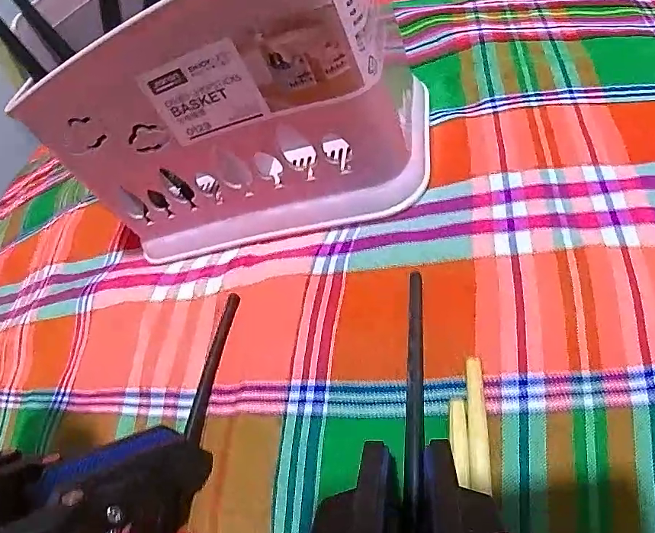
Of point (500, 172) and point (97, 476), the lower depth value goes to point (97, 476).
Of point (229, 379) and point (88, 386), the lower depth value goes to point (229, 379).
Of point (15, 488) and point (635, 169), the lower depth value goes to point (15, 488).
